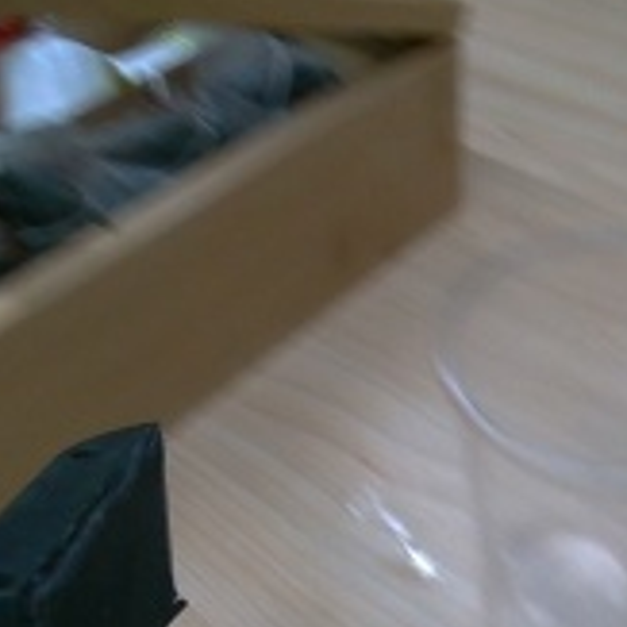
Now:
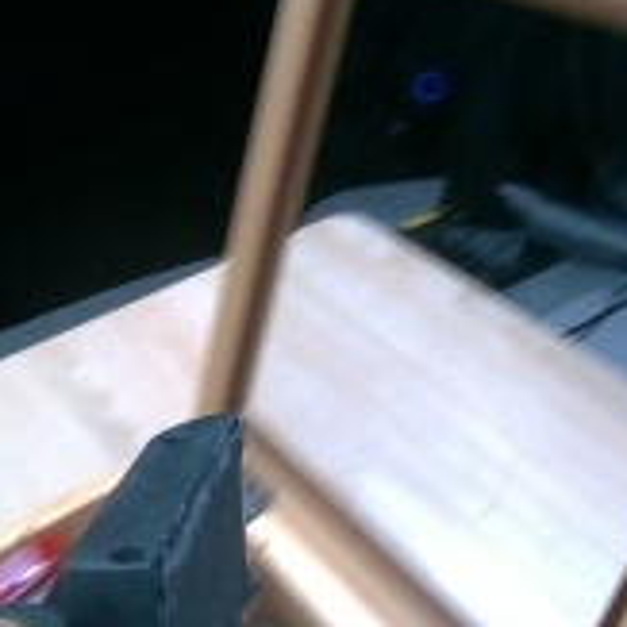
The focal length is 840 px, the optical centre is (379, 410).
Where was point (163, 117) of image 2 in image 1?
out of view
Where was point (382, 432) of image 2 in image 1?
out of view
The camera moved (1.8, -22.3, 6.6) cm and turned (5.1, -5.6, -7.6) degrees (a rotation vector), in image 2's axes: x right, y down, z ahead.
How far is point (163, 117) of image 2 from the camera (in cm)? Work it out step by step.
Match in image 1: out of view, so can't triangulate
Estimated depth ≈ 145.4 cm
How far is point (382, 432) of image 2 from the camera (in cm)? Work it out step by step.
Match in image 1: out of view, so can't triangulate
Estimated depth ≈ 31.2 cm
